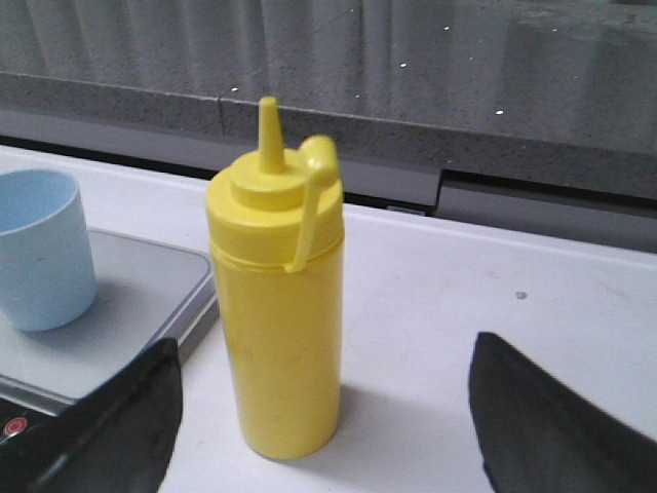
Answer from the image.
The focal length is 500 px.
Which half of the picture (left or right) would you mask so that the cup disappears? Left.
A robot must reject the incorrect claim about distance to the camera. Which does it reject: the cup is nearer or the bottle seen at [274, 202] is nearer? The cup is nearer.
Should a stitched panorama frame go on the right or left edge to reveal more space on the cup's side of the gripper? Left.
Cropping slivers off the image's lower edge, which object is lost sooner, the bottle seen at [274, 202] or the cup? The cup.
